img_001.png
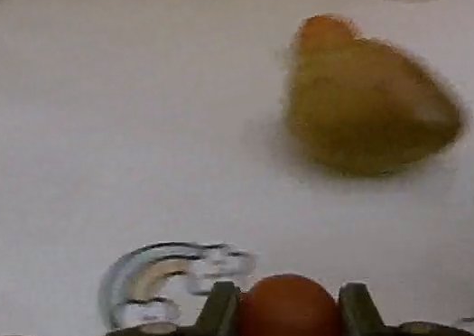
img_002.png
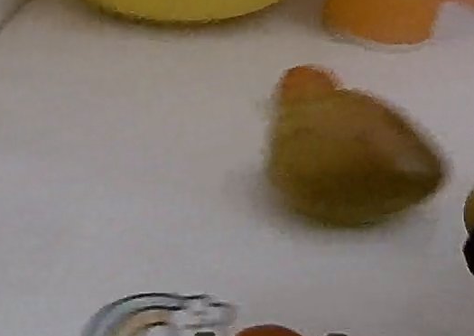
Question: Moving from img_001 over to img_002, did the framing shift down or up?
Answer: up

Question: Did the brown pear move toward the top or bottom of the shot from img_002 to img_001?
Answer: top

